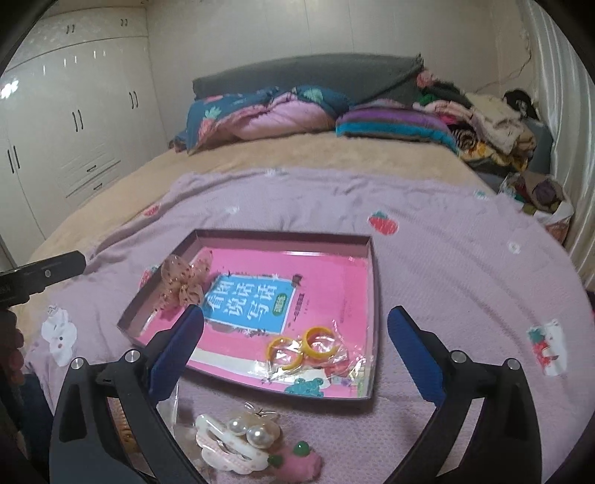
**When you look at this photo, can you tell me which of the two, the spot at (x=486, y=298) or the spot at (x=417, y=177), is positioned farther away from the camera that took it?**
spot at (x=417, y=177)

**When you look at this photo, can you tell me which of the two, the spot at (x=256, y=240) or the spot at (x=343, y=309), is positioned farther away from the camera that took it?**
spot at (x=256, y=240)

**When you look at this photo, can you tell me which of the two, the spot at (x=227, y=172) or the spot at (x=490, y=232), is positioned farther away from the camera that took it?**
spot at (x=227, y=172)

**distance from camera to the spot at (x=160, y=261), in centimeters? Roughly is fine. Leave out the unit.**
37

